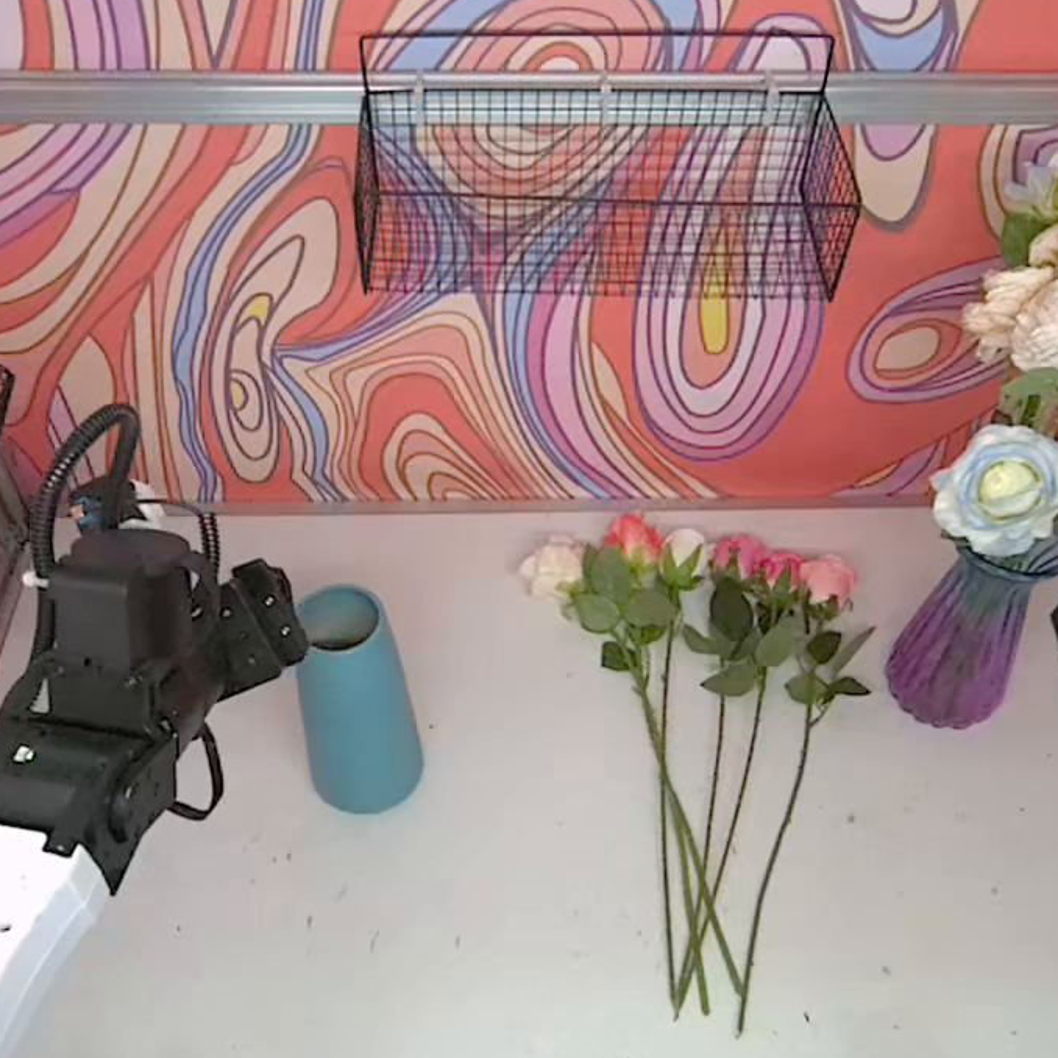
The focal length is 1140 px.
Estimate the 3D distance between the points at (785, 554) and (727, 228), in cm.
32.1
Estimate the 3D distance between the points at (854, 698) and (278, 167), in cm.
69.9
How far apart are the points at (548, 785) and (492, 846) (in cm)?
7.4
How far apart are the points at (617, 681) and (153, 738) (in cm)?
61.4
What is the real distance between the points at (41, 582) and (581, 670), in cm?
63.9
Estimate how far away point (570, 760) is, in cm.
102.6
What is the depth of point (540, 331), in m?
1.122
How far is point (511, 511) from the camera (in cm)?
126.8
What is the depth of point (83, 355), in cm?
112.5
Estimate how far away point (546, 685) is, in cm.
112.0
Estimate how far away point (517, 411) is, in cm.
119.8
